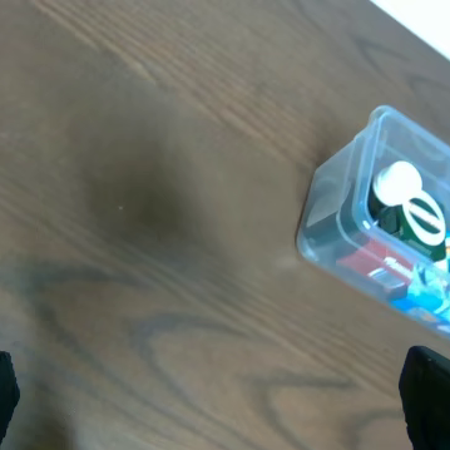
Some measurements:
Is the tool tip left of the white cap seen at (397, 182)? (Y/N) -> Y.
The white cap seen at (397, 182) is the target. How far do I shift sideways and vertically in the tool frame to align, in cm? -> 15.2 cm to the right / 3.4 cm down.
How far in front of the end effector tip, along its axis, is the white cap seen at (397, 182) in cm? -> 22.3 cm.
